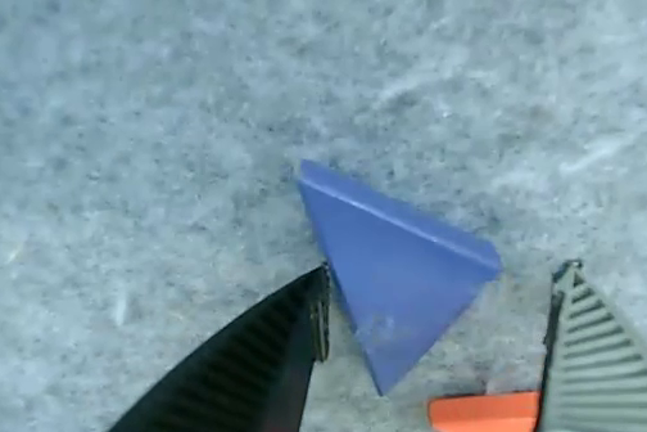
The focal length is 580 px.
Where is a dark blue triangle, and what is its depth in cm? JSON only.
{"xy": [407, 270], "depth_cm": 11.8}
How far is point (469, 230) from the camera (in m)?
0.124
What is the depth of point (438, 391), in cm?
15.4
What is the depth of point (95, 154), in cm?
11.4
